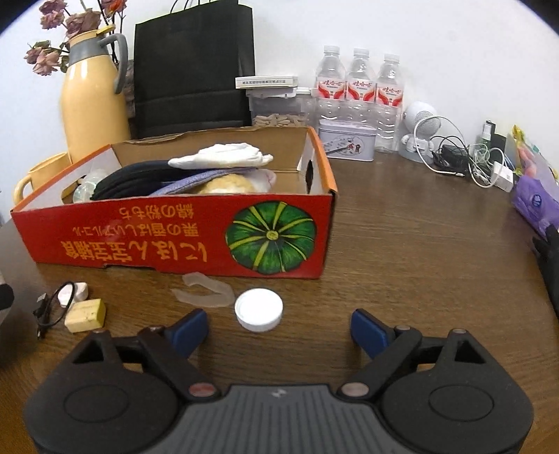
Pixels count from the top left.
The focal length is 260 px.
In reality, the white cap is 31 millimeters wide.
The white cap has a depth from the camera of 159 millimeters.
